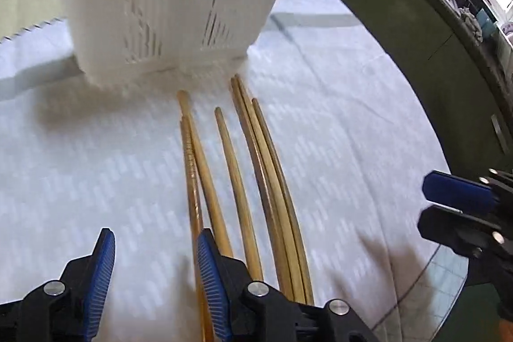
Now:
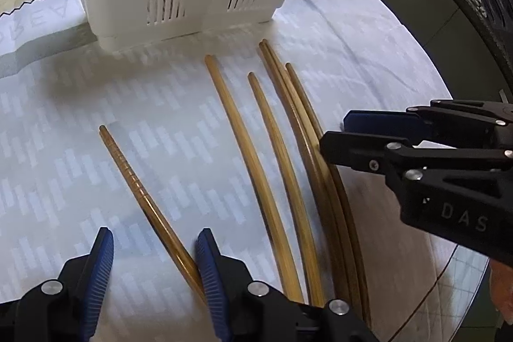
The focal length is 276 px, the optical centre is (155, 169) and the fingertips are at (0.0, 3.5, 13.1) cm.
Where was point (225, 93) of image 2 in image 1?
[191, 126]
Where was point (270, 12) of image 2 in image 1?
[243, 48]
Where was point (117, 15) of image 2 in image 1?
[99, 56]
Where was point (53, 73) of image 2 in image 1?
[45, 101]
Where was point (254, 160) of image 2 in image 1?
[210, 186]
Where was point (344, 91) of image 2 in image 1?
[308, 124]
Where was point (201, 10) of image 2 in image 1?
[176, 49]
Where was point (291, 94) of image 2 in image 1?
[253, 127]
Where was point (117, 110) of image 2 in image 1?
[96, 138]
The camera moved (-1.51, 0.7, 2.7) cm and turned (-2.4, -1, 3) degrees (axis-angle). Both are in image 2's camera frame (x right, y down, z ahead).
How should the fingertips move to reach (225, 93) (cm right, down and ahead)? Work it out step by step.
Same point in image 1: (191, 126)
Lens distortion: too large to triangulate
Depth by eye ~ 15.1 cm
Right of the camera ~ 4.0 cm
Down from the camera ~ -4.4 cm
From the fingertips = (right, down, depth) - fingertips = (4.0, -4.4, 15.1) - (0.0, 3.5, 13.1) = (4.0, -7.9, 2.0) cm
If I closed now, would that point be between the fingertips? no
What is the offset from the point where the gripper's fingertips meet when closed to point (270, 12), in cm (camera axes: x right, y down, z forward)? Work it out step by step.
Same point in image 1: (243, 48)
Lens distortion: too large to triangulate
Depth by eye ~ 16.2 cm
Right of the camera ~ 8.3 cm
Down from the camera ~ -11.3 cm
From the fingertips = (right, down, depth) - fingertips = (8.3, -11.3, 16.2) - (0.0, 3.5, 13.1) = (8.3, -14.8, 3.1) cm
If I closed now, would that point be between the fingertips? no
